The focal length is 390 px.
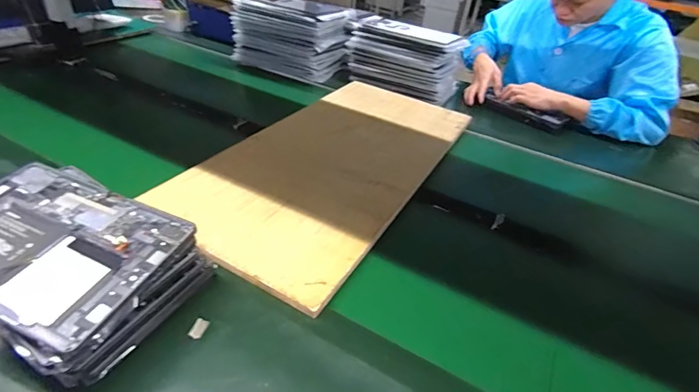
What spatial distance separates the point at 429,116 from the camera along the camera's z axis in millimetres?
946

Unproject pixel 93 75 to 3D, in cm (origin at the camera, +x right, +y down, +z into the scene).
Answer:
(-64.1, -30.1, 97.2)

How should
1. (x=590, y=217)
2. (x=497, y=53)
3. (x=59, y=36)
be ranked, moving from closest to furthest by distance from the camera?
(x=590, y=217) → (x=59, y=36) → (x=497, y=53)

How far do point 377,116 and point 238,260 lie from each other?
1.716 feet

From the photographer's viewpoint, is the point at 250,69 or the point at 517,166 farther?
the point at 250,69

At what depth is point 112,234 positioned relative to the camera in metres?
0.425

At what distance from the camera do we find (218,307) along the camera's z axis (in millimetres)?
472

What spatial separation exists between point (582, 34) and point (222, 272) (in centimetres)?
116.9

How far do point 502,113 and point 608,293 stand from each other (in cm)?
58.6

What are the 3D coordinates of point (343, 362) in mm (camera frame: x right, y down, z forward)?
(-7, 184, 427)

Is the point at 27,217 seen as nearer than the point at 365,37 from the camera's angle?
Yes

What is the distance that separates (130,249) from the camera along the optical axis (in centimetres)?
41.2

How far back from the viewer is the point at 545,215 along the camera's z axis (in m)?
0.820

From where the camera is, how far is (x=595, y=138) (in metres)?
1.015

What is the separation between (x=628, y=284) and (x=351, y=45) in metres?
0.859

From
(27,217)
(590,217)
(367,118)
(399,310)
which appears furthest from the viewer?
(367,118)

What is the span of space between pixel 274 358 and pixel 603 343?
20.88 inches

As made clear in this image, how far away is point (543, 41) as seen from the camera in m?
1.187

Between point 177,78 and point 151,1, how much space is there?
71.7cm

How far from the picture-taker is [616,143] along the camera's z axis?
1.003 metres

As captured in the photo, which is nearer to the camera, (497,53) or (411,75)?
(411,75)

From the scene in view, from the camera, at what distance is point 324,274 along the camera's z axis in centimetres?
51.1

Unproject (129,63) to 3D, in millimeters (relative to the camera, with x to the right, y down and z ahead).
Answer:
(-696, -421, 1231)
